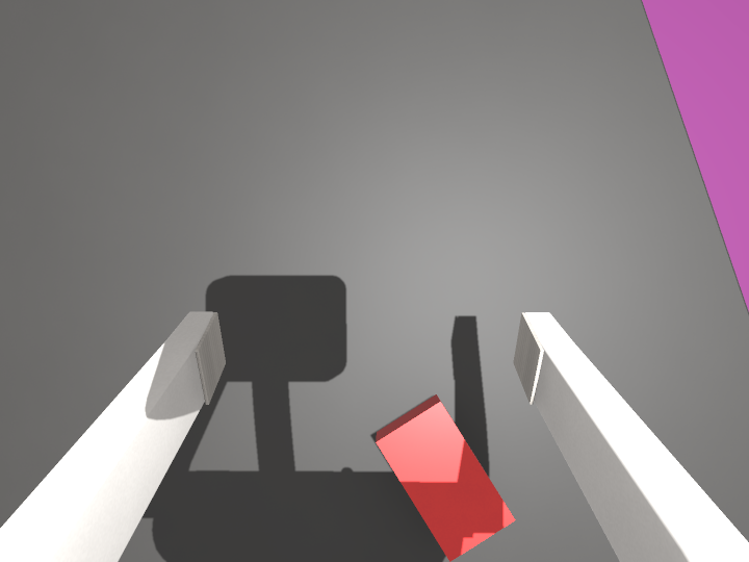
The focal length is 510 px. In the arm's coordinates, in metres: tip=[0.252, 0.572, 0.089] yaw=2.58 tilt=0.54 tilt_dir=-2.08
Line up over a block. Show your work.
Block: pixel (443, 478)
Where the gripper would land: (374, 327)
Error right in the picture ≈ 0.032 m
Error up in the picture ≈ -0.065 m
Picture right, in the arm's axes = (cos(yaw), sin(yaw)) = (cos(2.58), sin(2.58)) = (-0.846, 0.533)
Picture up, in the arm's axes = (-sin(yaw), cos(yaw)) = (-0.533, -0.846)
Move = error right × picture right + error up × picture up = 0.032 × (-0.846, 0.533) + (-0.065) × (-0.533, -0.846) = (0.008, 0.072) m
New position = tip + move = (0.252, 0.572) + (0.008, 0.072) = (0.260, 0.644) m
Distance to move = √(0.008² + 0.072²) = 0.072 m
Already lined up (within 0.02 m)? 0.072 ≥ 0.02, so no
